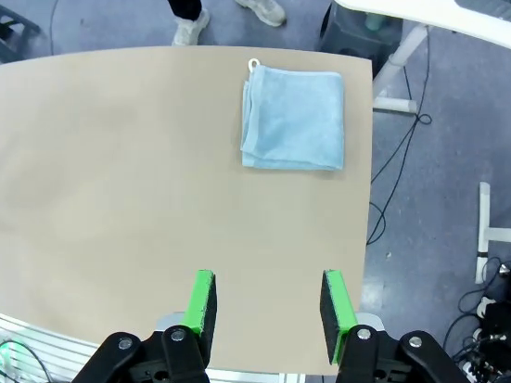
The span of the blue towel from edge to edge is 17 centimetres.
